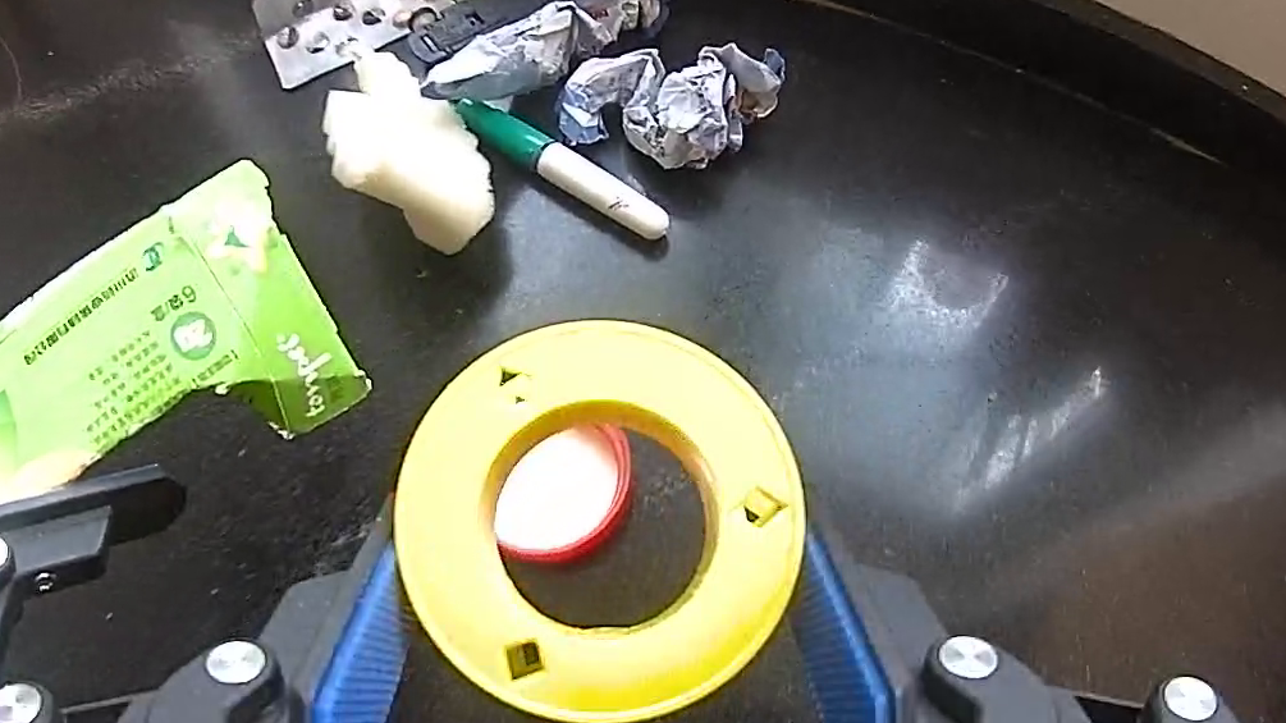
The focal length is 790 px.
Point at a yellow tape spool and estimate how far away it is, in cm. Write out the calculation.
Location: (651, 381)
Opposite edges: (456, 666), (743, 379)
Size in the image = √((743 − 456)² + (666 − 379)²) = 406 px
Real size ≈ 5.9 cm
Distance from the camera = focal length × real size / size in the image = 790 × 5.9 / 406 = 11.5 cm
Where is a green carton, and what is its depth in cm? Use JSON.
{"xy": [197, 301], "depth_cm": 14.8}
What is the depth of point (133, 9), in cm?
38.8
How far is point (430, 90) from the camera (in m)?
0.259
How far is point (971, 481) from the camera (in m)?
0.225
